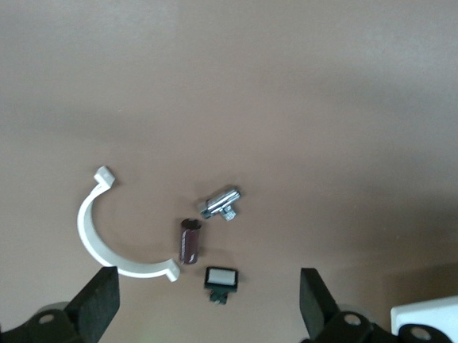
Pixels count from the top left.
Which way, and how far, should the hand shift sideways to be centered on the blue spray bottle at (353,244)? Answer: I can't spot any blue spray bottle.
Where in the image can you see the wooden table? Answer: The camera can't see the wooden table from here.
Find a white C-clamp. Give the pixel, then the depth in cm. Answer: (89,234), 45.0 centimeters
